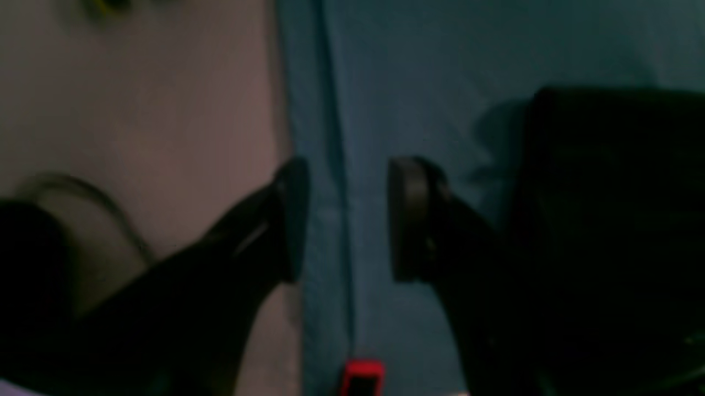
> I'd like the distance from the camera to the large black short-sleeved T-shirt at <612, 181>. No need to be exact.
20 centimeters
> How far off is the small red clamp at <362, 377> from whoever took this picture? No need to be exact.
21 centimeters
> What depth does the camera see the pale floor at <138, 110> at? No need to be exact.
17 centimeters
> Less than 9 centimeters from the camera: is that where the teal table cloth at <419, 83> is? Yes or no?
no
> Along the viewing direction, how far away is point <342, 230>? No need to be exact.
19 centimeters
> what depth is point <359, 254> at
No need to be exact.
20 centimeters
> Along the viewing direction, how far away is point <368, 133>? No need to be exact.
18 centimeters
